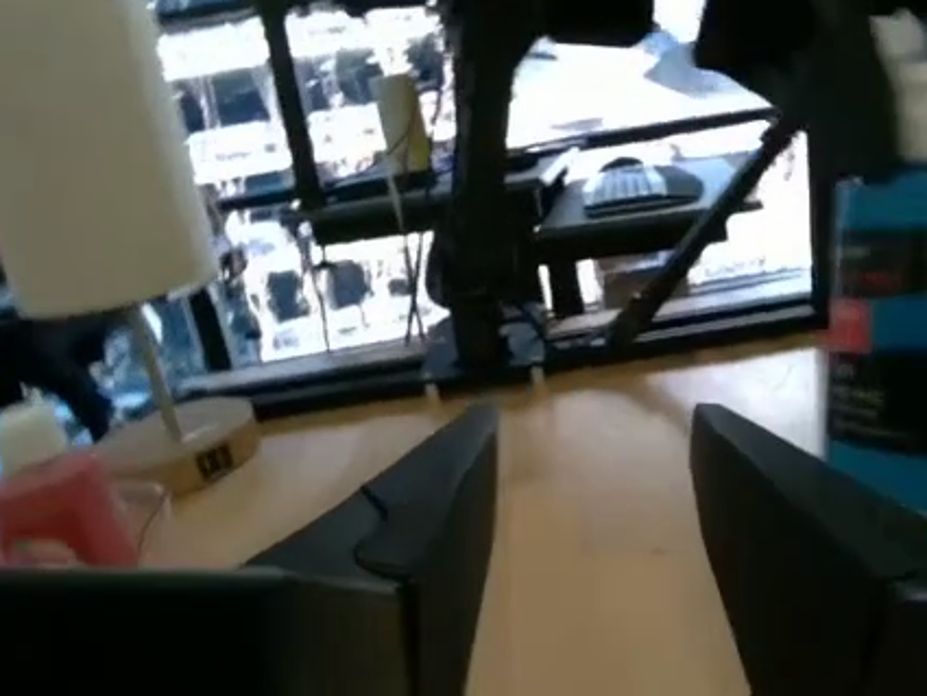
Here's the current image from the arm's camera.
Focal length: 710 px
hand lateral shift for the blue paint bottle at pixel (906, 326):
right 0.083 m
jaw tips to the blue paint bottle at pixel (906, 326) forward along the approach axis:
0.066 m
